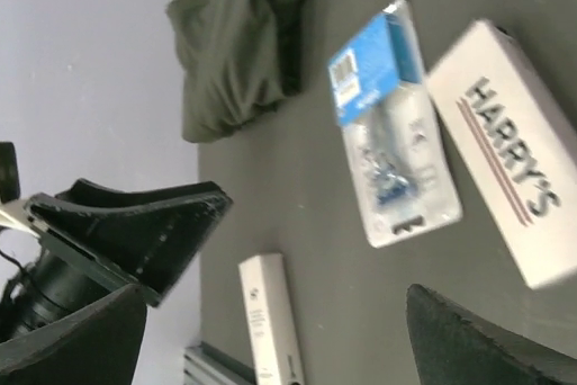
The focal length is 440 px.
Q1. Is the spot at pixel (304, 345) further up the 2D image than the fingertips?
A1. No

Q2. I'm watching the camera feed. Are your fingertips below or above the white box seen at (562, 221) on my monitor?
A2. Below

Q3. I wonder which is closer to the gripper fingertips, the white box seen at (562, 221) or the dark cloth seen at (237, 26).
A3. The white box

